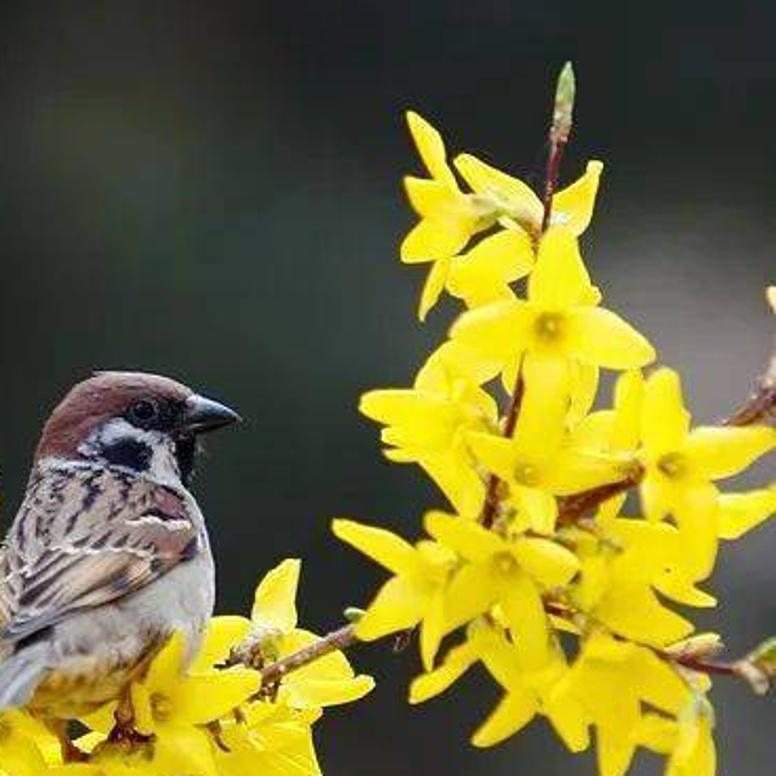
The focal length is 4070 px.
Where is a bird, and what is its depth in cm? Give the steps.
Position in the image: (100, 549)
Endpoints: (36, 713), (165, 378)
Size in pixels = √((165 − 36)² + (713 − 378)²) = 359 px
True size ≈ 9.9 cm
Depth = focal length × true size / size in pixels = 4070 × 9.9 / 359 = 112.2 cm
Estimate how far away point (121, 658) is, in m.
1.088
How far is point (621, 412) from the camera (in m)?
1.035
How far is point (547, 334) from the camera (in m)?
1.032
